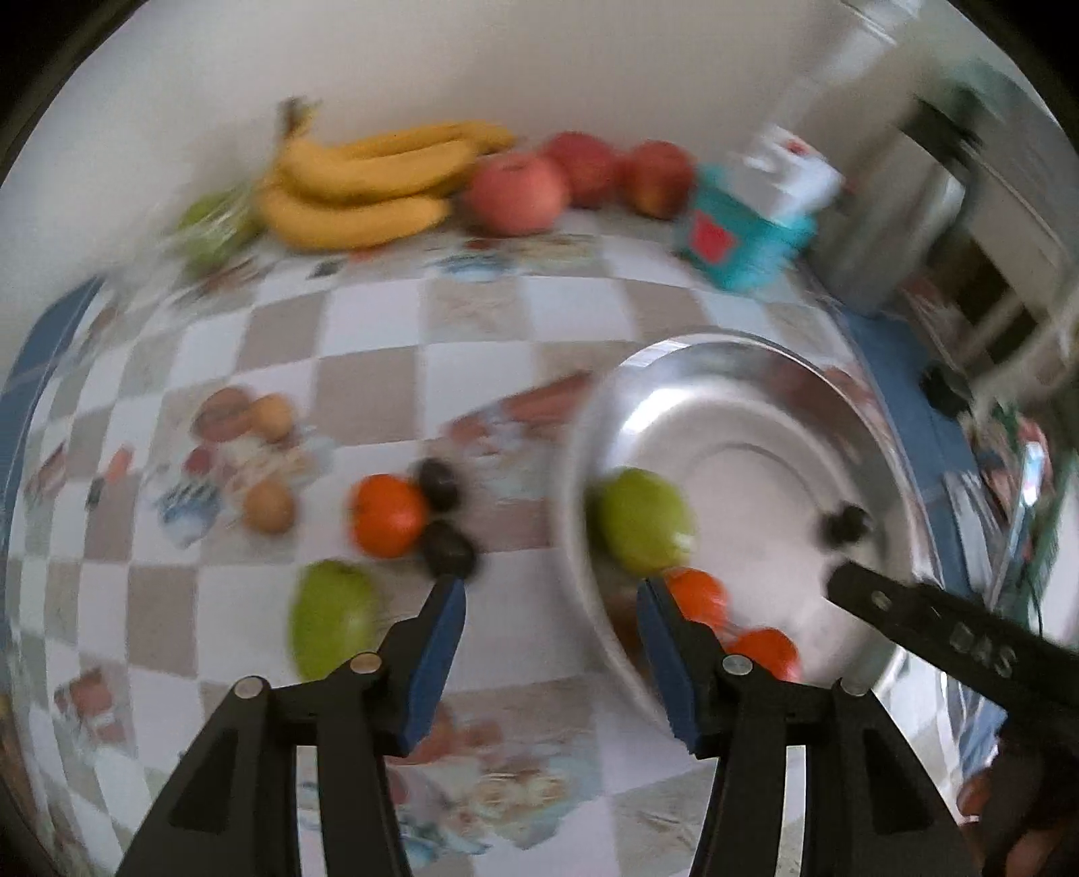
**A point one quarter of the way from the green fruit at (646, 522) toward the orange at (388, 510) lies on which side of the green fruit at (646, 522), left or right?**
Left

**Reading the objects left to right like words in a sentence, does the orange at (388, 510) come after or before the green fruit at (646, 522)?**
Before

